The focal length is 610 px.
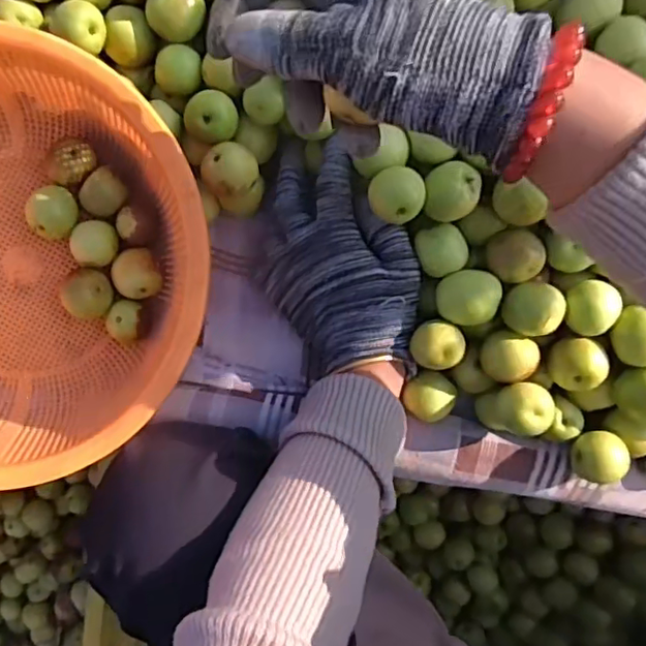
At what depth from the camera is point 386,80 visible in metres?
0.221

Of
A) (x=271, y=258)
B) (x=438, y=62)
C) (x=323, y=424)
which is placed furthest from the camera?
(x=271, y=258)

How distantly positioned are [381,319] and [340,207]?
0.074 m

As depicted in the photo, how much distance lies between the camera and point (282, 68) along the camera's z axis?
23.5 centimetres

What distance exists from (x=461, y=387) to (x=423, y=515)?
0.314 m

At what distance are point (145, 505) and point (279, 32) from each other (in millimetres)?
254

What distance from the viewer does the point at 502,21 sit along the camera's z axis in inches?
8.75

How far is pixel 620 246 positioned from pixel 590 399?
0.642ft

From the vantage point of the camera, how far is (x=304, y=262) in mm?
390

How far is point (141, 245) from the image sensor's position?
1.346ft

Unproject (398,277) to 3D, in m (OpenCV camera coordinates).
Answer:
(0.044, -0.028, 0.385)

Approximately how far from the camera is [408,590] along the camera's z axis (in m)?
0.451

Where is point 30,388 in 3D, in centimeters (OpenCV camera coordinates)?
(-21.6, 4.8, 42.8)

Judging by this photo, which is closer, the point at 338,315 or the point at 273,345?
the point at 338,315

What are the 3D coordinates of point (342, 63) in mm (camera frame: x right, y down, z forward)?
(6, -92, 222)

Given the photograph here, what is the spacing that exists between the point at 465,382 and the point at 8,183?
34.6 centimetres

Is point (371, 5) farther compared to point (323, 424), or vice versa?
point (323, 424)

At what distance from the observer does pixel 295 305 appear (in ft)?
1.354

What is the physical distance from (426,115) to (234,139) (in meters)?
0.194

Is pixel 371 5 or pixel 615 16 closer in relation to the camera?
pixel 371 5

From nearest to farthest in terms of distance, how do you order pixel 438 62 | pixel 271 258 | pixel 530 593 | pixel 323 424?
pixel 438 62
pixel 323 424
pixel 271 258
pixel 530 593

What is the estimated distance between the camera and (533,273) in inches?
15.03

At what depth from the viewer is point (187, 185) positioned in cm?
34.9
